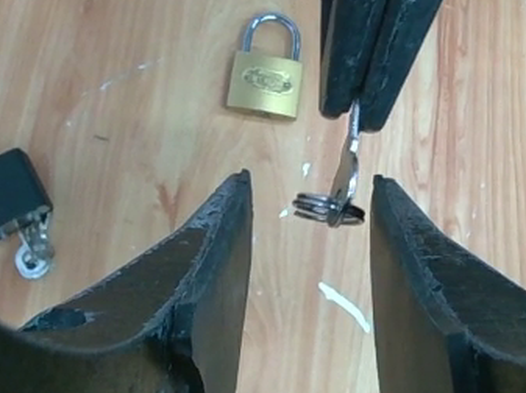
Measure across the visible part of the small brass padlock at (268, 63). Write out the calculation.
Physical span ≈ 3.6 cm
Opposite edges: (234, 58), (302, 69)
Span in the image = sqrt((302 - 234)^2 + (69 - 58)^2) = 69 px
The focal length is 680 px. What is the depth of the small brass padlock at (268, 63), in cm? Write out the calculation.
Depth = focal length * physical span / span in the image = 680 * 3.6 / 69 = 35.5 cm
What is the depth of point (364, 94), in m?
0.139
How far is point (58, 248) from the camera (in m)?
0.313
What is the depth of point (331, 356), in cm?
32.5
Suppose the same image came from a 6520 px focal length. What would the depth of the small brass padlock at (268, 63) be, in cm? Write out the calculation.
Depth = focal length * physical span / span in the image = 6520 * 3.6 / 69 = 340.2 cm
